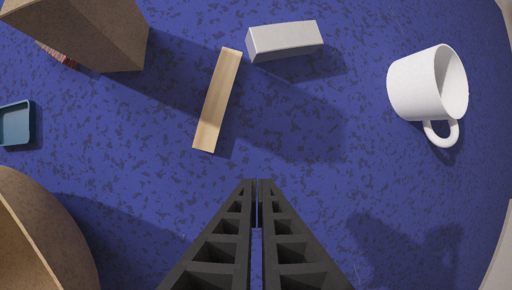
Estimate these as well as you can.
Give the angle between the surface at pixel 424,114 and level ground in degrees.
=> 90
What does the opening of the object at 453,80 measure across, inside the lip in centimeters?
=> 6.9
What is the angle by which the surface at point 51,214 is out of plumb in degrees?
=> 14
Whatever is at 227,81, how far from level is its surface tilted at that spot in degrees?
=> 0
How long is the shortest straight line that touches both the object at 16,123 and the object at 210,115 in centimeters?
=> 16.8
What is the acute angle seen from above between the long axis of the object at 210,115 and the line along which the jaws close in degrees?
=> 75
